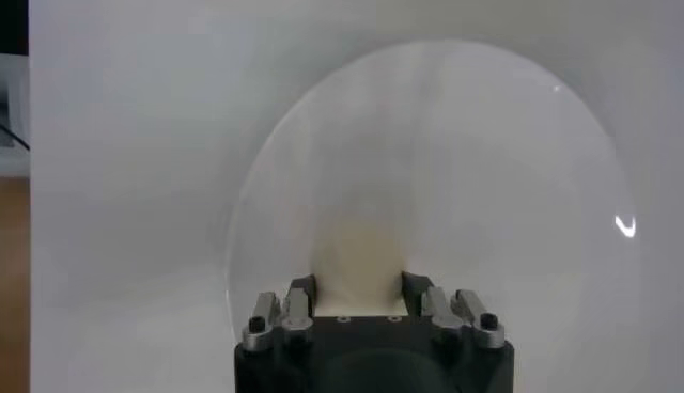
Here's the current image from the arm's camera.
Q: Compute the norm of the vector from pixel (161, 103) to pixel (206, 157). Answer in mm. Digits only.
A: 44
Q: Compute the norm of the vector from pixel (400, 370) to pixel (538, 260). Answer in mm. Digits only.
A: 204
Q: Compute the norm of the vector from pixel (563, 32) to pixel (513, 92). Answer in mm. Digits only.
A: 88
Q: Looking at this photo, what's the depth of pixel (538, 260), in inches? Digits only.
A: 11.1
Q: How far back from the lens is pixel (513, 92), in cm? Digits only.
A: 25.2
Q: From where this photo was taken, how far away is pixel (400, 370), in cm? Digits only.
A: 13.0
